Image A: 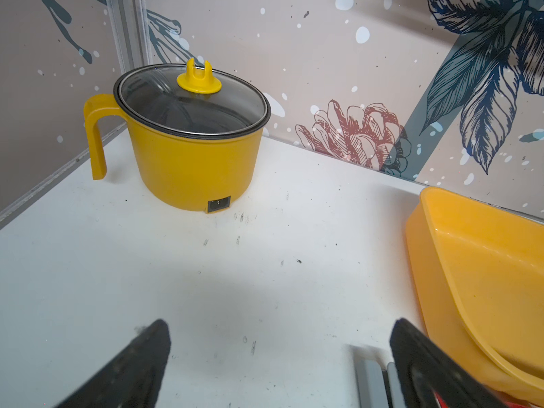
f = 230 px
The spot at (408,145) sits 48.7 centimetres from the camera.
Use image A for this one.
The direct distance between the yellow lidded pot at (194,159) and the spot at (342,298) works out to 22.9 centimetres.
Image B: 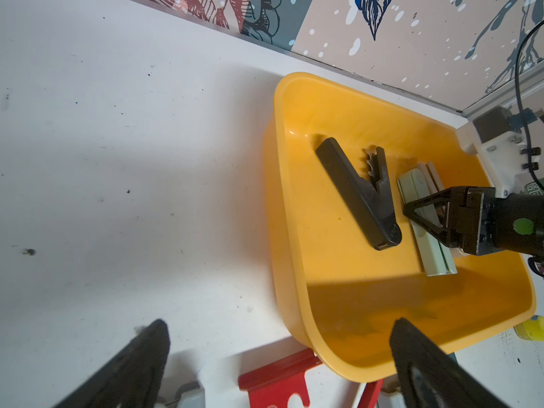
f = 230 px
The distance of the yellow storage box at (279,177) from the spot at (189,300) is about 11.5 centimetres.
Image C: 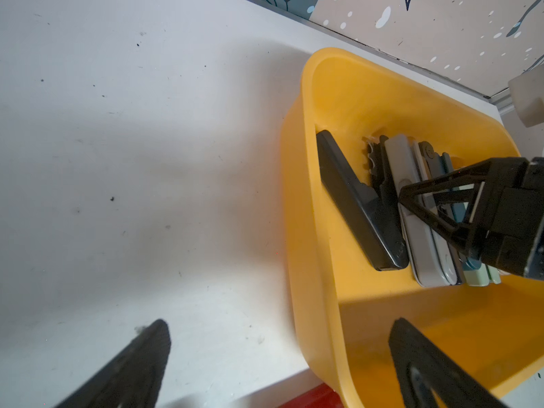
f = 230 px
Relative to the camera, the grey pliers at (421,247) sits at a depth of 20.6 centimetres.
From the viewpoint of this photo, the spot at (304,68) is 15.4 centimetres away.
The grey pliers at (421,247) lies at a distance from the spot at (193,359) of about 20.3 centimetres.
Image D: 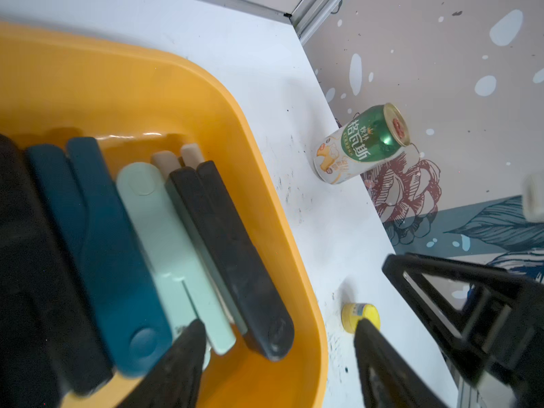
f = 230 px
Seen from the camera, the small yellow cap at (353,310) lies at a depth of 28.1 centimetres.
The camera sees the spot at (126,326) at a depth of 13.5 centimetres.
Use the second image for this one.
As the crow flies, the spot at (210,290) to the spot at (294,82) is 18.9 centimetres.
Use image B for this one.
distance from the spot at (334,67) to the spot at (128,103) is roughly 36.2 centimetres
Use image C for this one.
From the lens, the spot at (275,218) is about 19.9 centimetres away.
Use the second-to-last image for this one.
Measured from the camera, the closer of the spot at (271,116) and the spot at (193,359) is the spot at (193,359).
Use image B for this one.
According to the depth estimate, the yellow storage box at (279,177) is 17.4 centimetres from the camera.
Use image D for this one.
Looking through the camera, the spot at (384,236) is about 40.6 centimetres away.
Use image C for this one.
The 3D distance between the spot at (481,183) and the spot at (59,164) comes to 28.0 centimetres.
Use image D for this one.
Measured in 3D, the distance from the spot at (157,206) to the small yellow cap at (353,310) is 24.7 centimetres.
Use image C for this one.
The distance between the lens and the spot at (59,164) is 14.4 centimetres.
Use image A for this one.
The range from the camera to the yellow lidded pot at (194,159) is 24.7 centimetres.
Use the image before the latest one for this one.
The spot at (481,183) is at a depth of 15.7 centimetres.
